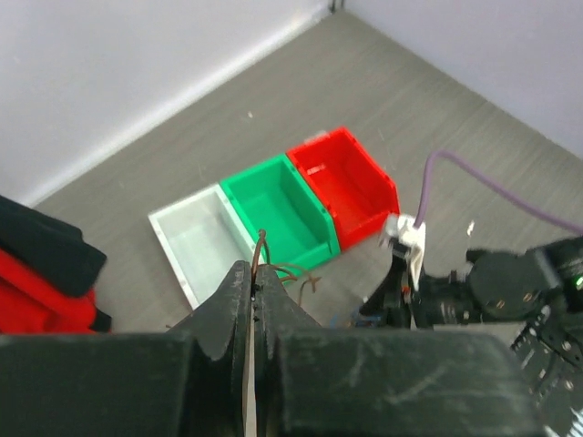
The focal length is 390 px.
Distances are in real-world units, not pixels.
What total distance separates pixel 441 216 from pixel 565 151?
30.6 cm

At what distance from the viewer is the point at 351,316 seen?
0.615 m

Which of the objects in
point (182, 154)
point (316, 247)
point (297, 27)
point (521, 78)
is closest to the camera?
point (316, 247)

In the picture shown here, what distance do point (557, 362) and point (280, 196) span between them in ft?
1.608

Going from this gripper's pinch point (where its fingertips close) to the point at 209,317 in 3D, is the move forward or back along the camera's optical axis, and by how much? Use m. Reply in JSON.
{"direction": "back", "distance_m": 0.060}

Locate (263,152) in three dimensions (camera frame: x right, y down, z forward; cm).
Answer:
(-5.4, -12.5, 74.8)

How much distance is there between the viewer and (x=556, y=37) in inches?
28.33

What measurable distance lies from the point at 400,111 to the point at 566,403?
0.558 m

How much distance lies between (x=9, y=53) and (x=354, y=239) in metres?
0.561

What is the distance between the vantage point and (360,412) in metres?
0.031

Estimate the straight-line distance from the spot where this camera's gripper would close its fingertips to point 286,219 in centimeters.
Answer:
53.4

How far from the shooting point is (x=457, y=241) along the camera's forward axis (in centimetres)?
69.0

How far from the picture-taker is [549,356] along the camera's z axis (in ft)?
2.002

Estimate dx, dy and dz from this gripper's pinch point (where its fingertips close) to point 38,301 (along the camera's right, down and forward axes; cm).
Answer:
(-23.7, 6.5, 22.2)

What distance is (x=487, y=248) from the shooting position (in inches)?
27.12

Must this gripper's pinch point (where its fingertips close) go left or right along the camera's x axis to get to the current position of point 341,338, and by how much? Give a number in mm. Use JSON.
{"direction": "right", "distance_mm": 20}

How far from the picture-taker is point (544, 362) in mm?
606

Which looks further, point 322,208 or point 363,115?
point 363,115

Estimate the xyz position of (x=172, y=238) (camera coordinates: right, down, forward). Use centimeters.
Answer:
(-20.0, 3.4, 64.7)

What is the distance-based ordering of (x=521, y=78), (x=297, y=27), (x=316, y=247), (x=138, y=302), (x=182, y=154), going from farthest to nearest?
(x=297, y=27) > (x=521, y=78) > (x=182, y=154) > (x=316, y=247) > (x=138, y=302)

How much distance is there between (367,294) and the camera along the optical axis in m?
0.634

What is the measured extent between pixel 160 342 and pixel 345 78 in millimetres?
886

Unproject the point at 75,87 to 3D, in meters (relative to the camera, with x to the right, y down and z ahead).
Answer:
(-0.345, -0.209, 0.597)

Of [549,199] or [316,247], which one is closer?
[316,247]

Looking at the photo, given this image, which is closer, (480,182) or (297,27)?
(480,182)

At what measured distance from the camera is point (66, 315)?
15.67 inches

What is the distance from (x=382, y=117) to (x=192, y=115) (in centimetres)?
38.1
